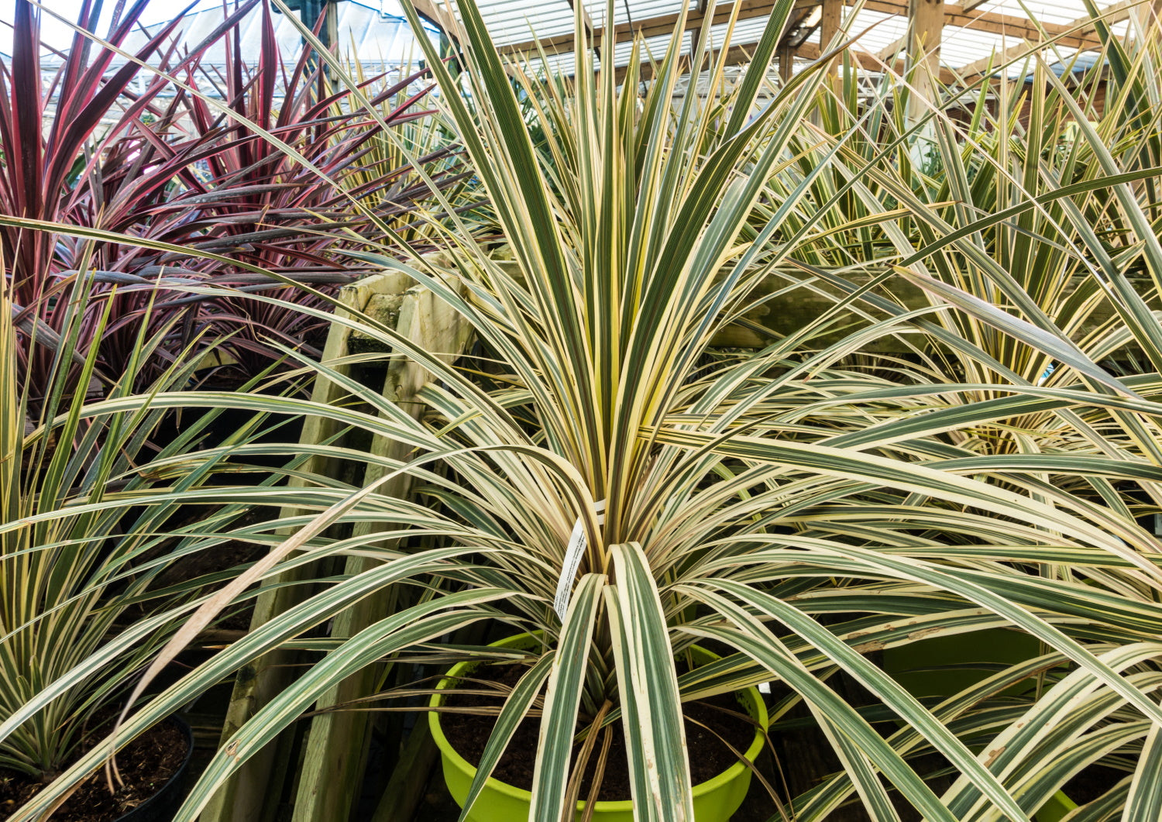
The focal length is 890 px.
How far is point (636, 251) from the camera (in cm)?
76.3
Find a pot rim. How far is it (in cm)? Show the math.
Location: (581, 805)
Opposite edges: (428, 726), (758, 756)
Size in pixels = √((758 - 428)² + (756 - 726)²) = 331 px
Real size ≈ 30.8 cm
Distance = focal length × real size / size in pixels = 890 × 30.8 / 331 = 82.8 cm
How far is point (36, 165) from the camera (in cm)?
96.8
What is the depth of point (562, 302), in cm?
76.9
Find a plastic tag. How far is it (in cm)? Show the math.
Location: (573, 562)
Opposite edges: (557, 615), (595, 503)
Size in pixels = √((595 - 557)² + (615 - 503)²) = 118 px
Real size ≈ 8.9 cm
Distance = focal length × real size / size in pixels = 890 × 8.9 / 118 = 67.1 cm
